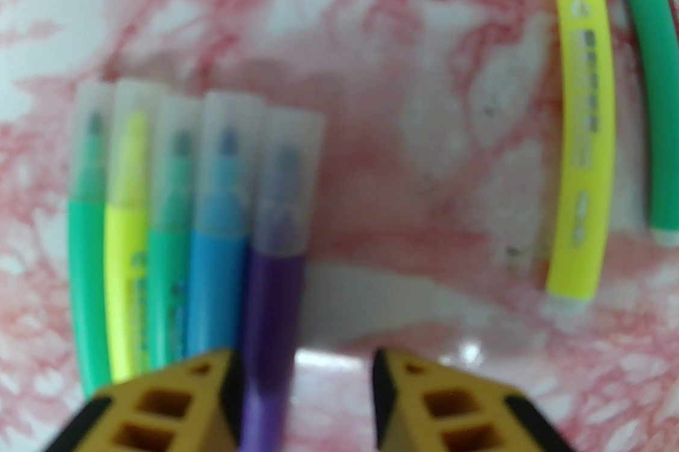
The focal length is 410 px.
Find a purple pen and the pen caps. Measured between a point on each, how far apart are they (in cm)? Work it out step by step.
Purple pen: pixel (271, 316), depth: about 10.0 cm
Pen caps: pixel (221, 136), depth: about 10.1 cm
Gap across the image: about 4.8 cm
Depth gap = 10.1 - 10.0 = 0.1 cm
Total distance = sqrt(gap across the image^2 + depth gap^2) = sqrt(4.8^2 + 0.1^2) = 4.8 cm
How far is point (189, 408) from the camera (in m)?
0.068
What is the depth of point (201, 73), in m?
0.109
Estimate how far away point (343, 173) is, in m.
0.106
